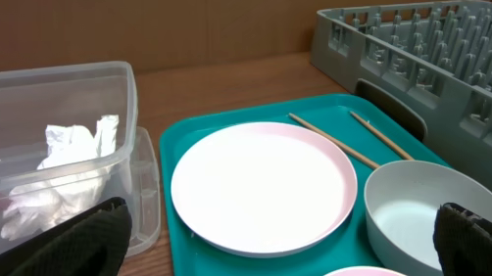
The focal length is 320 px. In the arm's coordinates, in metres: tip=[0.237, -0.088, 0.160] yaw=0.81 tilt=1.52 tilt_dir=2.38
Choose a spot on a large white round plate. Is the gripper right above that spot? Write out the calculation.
Large white round plate: at (265, 185)
Spot straight below the gripper: below the image
Error right in the image ≈ -0.012 m
Error up in the image ≈ 0.186 m
Image right, in the arm's axes = (cos(yaw), sin(yaw)) = (cos(0.81), sin(0.81)) = (0.689, 0.724)
Image up, in the arm's axes = (-sin(yaw), cos(yaw)) = (-0.724, 0.689)
Move = error right * image right + error up * image up = -0.012 * (0.689, 0.724) + 0.186 * (-0.724, 0.689) = (-0.143, 0.119) m
New position = tip + move = (0.237, -0.088) + (-0.143, 0.119) = (0.094, 0.031) m
Distance to move = sqrt((-0.143)^2 + 0.119^2) = 0.186 m
Lined up (within 0.02 m)? 0.186 >= 0.02, so no
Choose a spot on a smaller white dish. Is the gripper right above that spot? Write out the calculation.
Smaller white dish: at (413, 186)
Spot straight below the gripper: below the image
Error right in the image ≈ 0.135 m
Error up in the image ≈ 0.170 m
Image right, in the arm's axes = (cos(yaw), sin(yaw)) = (cos(0.81), sin(0.81)) = (0.689, 0.724)
Image up, in the arm's axes = (-sin(yaw), cos(yaw)) = (-0.724, 0.689)
Move = error right * image right + error up * image up = 0.135 * (0.689, 0.724) + 0.170 * (-0.724, 0.689) = (-0.030, 0.215) m
New position = tip + move = (0.237, -0.088) + (-0.030, 0.215) = (0.207, 0.127) m
Distance to move = sqrt((-0.030)^2 + 0.215^2) = 0.217 m
Lined up (within 0.02 m)? 0.217 >= 0.02, so no
